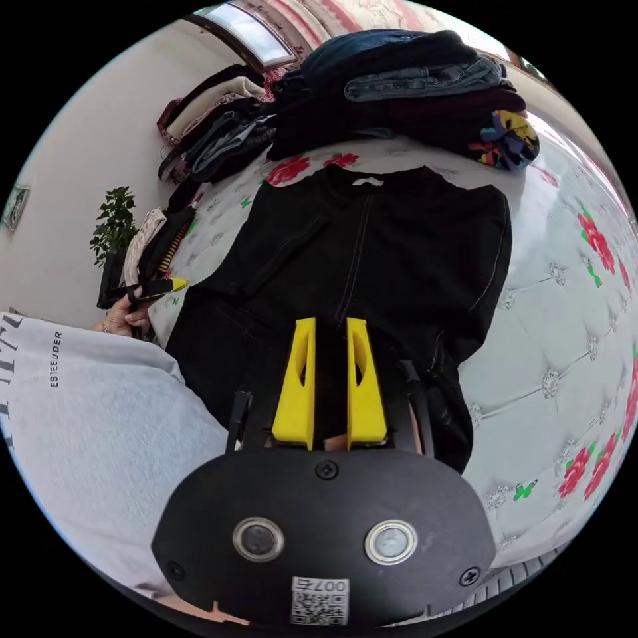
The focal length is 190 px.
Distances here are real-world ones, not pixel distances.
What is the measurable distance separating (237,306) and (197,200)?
988mm

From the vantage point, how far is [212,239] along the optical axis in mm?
516

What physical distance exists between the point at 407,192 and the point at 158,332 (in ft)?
2.678

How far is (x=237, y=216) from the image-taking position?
0.493 metres

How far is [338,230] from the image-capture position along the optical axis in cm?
28.9

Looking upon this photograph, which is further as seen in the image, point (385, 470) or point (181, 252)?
point (181, 252)

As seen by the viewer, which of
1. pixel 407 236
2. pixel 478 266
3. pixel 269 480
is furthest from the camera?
pixel 407 236

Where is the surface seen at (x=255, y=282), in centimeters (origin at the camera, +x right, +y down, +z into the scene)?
(-11.4, -7.8, 33.2)

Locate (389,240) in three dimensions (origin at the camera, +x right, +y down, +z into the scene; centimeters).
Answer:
(10.4, -11.9, 24.0)

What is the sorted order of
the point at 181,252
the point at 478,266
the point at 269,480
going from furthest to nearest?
the point at 181,252, the point at 478,266, the point at 269,480

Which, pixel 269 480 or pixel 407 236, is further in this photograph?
pixel 407 236

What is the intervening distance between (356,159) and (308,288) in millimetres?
391

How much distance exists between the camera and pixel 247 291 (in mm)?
336

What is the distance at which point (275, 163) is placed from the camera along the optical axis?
1.744 feet

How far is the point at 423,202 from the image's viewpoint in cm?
23.6

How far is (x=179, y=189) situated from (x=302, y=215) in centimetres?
126.6

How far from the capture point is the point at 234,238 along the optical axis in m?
0.450

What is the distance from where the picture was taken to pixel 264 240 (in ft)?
1.161

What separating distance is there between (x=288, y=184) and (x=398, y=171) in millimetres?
302

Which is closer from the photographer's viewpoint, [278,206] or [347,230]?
[347,230]

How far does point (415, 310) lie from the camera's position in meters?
0.200

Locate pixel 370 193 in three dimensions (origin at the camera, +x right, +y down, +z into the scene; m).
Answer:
(0.099, -0.239, 0.287)

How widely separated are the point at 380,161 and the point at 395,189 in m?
0.153
